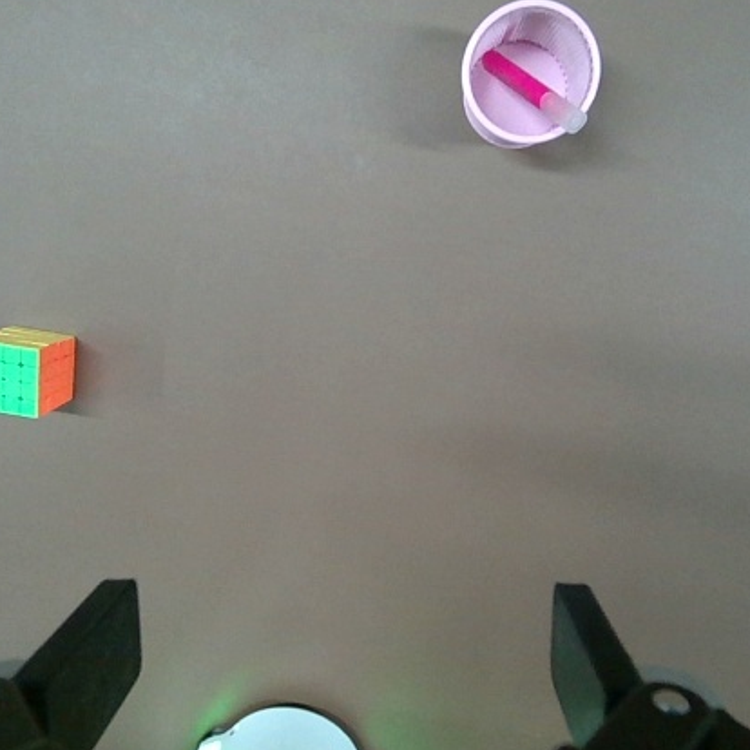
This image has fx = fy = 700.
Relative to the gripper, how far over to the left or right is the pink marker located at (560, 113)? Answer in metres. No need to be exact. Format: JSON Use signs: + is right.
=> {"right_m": 0.12}
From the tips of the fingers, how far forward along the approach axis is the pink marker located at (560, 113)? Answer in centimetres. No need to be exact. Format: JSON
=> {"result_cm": 31}
